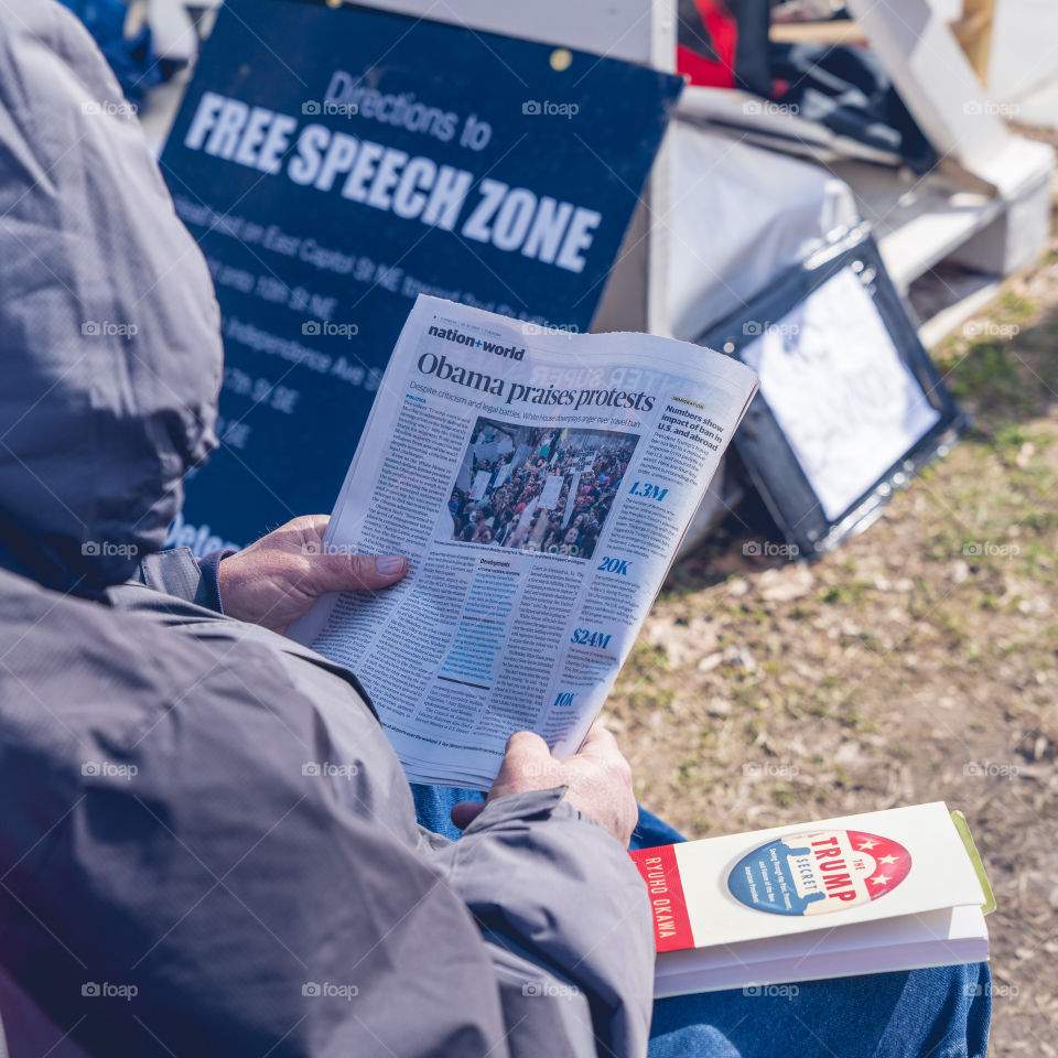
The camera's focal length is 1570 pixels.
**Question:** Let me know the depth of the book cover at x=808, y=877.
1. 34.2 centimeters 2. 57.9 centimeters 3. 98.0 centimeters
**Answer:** 3

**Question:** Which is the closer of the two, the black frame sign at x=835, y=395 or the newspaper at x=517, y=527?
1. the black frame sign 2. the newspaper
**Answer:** 2

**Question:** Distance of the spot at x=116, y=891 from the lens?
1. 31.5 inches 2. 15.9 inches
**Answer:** 1

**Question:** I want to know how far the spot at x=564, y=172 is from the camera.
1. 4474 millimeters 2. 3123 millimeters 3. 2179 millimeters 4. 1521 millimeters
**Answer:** 4

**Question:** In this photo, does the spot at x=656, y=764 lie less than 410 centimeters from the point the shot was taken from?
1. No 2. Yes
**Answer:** 2

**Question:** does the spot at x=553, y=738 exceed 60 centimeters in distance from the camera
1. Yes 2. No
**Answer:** 1

